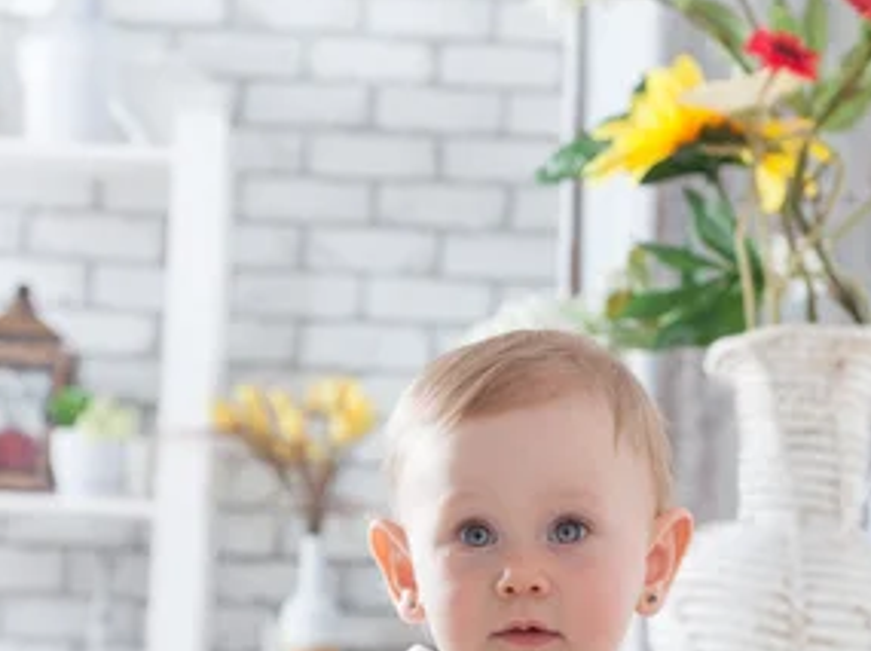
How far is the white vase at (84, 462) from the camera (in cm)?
513.3
